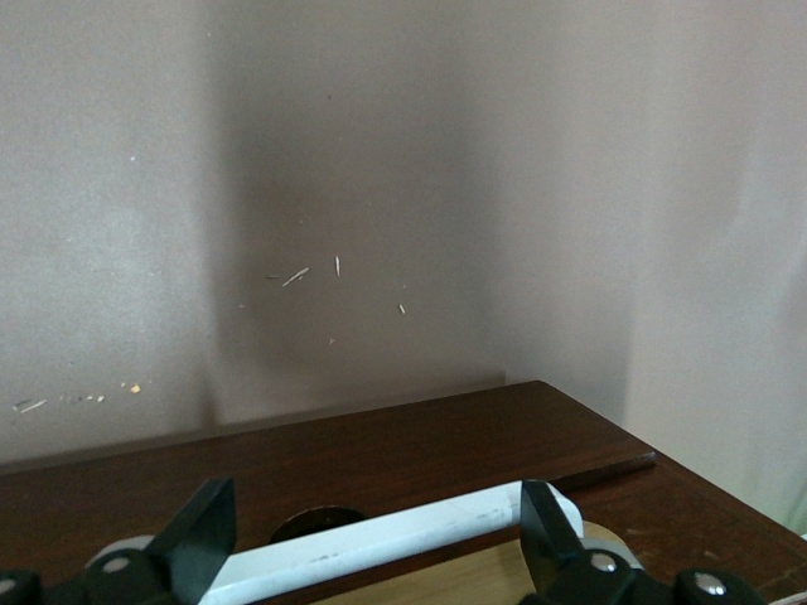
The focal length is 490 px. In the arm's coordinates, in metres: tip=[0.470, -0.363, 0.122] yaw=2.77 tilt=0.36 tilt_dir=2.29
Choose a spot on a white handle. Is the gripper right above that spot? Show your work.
White handle: at (377, 550)
Where the gripper would land: (318, 365)
Gap right in the picture ≈ -0.002 m
Gap up in the picture ≈ -0.016 m
Picture right, in the arm's axes = (cos(yaw), sin(yaw)) = (cos(2.77), sin(2.77)) = (-0.932, 0.363)
Picture up, in the arm's axes = (-sin(yaw), cos(yaw)) = (-0.363, -0.932)
Move = gap right × picture right + gap up × picture up = -0.002 × (-0.932, 0.363) + (-0.016) × (-0.363, -0.932) = (0.008, 0.014) m
Target = tip + move = (0.470, -0.363) + (0.008, 0.014) = (0.478, -0.349) m
Length of the move = √(0.008² + 0.014²) = 0.016 m
Lined up (within 0.02 m)? 0.016 < 0.02, so yes
